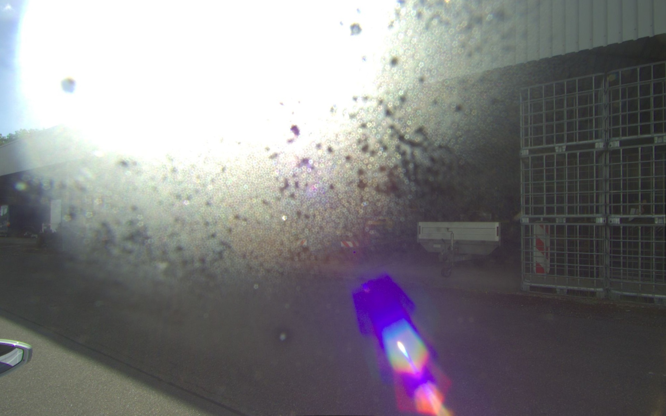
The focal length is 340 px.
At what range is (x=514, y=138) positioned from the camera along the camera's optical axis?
15191 mm

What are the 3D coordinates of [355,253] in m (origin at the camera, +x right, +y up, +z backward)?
(0.61, -1.06, -9.42)

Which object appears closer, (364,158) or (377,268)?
(377,268)

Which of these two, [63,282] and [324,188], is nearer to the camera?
[63,282]

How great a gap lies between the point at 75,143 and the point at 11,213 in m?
13.5

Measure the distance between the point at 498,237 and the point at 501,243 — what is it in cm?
18

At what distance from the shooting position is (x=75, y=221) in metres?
16.0

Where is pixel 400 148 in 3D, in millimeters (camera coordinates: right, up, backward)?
(3416, 3231, -17471)

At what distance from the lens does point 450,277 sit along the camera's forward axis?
7.30 meters

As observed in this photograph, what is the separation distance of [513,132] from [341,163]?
9.87 m

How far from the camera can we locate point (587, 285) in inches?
231

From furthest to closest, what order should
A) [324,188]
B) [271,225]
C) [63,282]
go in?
[324,188] → [271,225] → [63,282]

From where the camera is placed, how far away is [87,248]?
14.9m

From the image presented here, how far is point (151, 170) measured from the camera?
26.8 meters

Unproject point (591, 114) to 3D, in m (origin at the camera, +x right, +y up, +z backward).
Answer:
(4.69, 1.75, -6.19)

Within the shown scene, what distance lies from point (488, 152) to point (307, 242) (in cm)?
1210

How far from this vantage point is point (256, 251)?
10996 mm

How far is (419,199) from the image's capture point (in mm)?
17409

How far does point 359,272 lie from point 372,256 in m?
2.91

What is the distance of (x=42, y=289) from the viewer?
6.82 meters

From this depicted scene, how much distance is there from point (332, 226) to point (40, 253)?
12.1 meters

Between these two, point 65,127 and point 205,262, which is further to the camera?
point 65,127

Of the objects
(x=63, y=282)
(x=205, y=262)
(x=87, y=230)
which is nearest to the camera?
(x=63, y=282)
